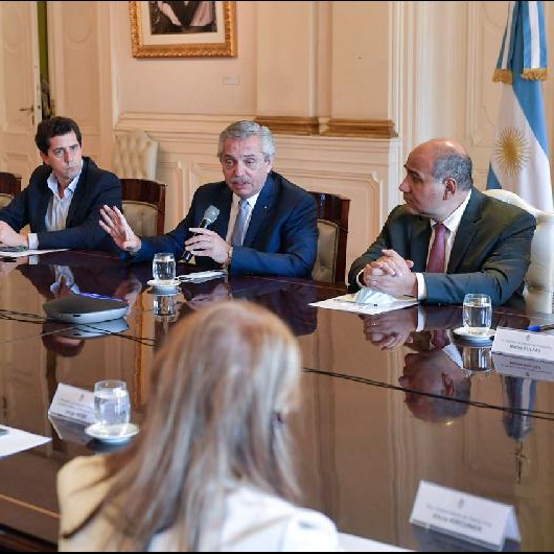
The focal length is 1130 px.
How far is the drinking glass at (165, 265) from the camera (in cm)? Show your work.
Edges: (164, 252), (164, 280)
Actual span ≈ 9.2 cm
Span in pixels = 280 - 252 = 28 px
Depth = focal length · actual span / span in pixels = 1130 · 9.2 / 28 = 371.3 cm
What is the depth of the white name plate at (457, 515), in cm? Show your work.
Edges: (412, 506), (520, 537)
Actual span ≈ 17.4 cm
Span in pixels = √((520 - 412)² + (537 - 506)²) = 112 px
Depth = focal length · actual span / span in pixels = 1130 · 17.4 / 112 = 175.6 cm
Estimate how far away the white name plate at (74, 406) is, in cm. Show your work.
Edges: (51, 402), (95, 414)
Actual span ≈ 9.8 cm
Span in pixels = √((95 - 51)² + (414 - 402)²) = 46 px
Depth = focal length · actual span / span in pixels = 1130 · 9.8 / 46 = 240.7 cm
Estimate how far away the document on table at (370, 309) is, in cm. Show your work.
Edges: (310, 305), (417, 301)
Actual span ≈ 32.4 cm
Span in pixels = √((417 - 310)² + (305 - 301)²) = 107 px
Depth = focal length · actual span / span in pixels = 1130 · 32.4 / 107 = 342.2 cm
